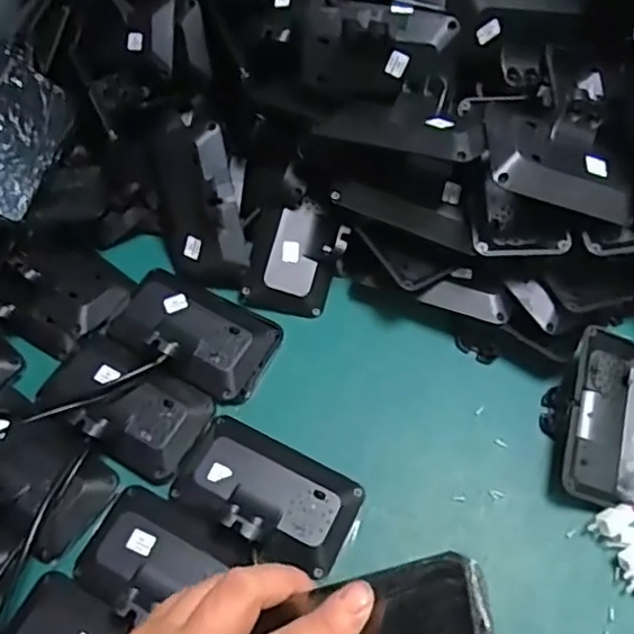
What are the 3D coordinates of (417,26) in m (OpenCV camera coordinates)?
(0.091, -0.262, 0.591)

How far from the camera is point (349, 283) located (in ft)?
2.283

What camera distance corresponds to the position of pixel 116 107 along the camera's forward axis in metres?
0.687

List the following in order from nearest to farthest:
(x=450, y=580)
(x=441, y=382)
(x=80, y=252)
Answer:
(x=450, y=580) < (x=441, y=382) < (x=80, y=252)

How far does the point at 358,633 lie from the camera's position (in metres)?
0.262

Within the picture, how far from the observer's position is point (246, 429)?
62.1 centimetres

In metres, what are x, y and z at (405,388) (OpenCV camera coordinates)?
(0.088, 0.071, 0.652)

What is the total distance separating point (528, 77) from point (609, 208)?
0.510 feet

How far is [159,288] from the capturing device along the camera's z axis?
0.667m

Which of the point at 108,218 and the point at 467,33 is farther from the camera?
the point at 108,218

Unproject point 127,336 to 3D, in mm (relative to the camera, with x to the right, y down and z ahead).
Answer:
(-190, 20, 658)

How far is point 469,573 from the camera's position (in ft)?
0.804

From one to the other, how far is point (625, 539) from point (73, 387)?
511 millimetres

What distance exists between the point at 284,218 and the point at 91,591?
0.389 m

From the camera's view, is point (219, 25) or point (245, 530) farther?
point (219, 25)

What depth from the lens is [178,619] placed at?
293 millimetres

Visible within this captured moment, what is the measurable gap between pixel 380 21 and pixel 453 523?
0.443 meters

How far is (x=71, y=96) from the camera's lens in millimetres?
713

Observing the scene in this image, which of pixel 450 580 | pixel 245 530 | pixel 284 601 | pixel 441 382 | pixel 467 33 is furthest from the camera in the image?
pixel 441 382

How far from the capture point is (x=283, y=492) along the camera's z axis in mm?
572

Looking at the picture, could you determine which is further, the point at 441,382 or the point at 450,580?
the point at 441,382

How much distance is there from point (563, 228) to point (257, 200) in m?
0.305

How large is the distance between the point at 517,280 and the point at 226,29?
398 millimetres
